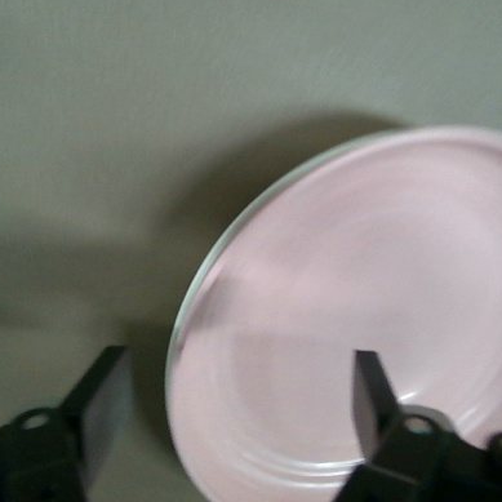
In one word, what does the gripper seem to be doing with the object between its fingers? Grasping
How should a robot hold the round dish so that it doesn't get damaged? Gently, by the rim
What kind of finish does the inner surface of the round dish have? It has a smooth, glossy finish with bright curved reflections.
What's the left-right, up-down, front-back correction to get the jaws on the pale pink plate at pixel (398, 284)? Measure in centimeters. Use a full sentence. Seen from the gripper's frame, the fingertips reach the pale pink plate at pixel (398, 284) by moving 6.6 cm right, 1.9 cm up and 5.9 cm forward.
